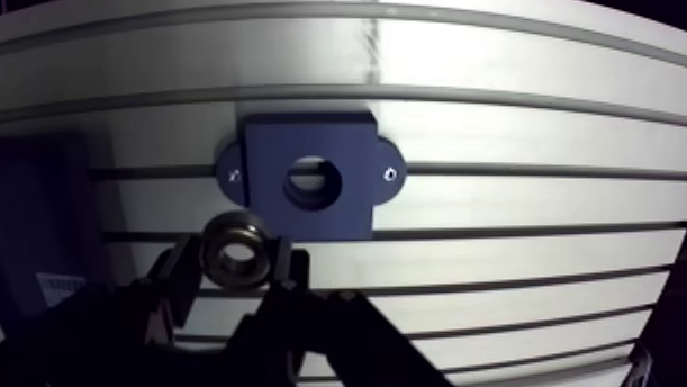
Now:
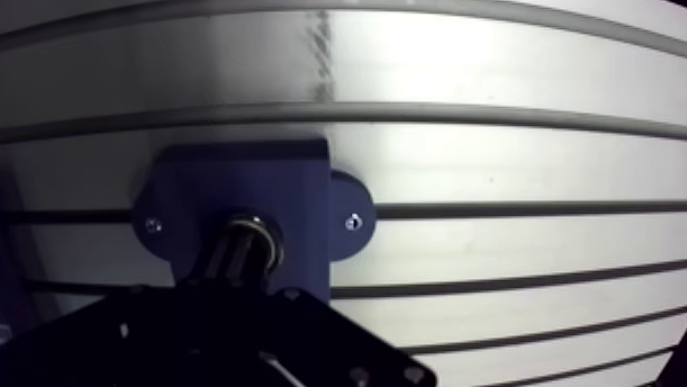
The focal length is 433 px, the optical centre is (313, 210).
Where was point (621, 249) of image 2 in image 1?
[598, 208]
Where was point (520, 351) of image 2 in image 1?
[518, 295]
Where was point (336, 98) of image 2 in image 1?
[382, 81]
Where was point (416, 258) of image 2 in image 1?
[436, 207]
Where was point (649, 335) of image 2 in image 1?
[630, 291]
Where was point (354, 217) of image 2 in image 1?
[390, 170]
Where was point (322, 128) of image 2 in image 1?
[369, 104]
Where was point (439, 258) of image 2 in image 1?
[453, 207]
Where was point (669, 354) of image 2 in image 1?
[649, 312]
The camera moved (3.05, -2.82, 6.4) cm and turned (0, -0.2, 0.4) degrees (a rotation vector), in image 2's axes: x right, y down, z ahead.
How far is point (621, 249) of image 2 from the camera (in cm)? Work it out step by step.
Match in image 1: (598, 208)
Lens distortion: too large to triangulate
Estimated depth ~ 22.3 cm
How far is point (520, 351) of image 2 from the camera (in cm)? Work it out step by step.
Match in image 1: (518, 295)
Lens distortion: too large to triangulate
Estimated depth ~ 26.3 cm
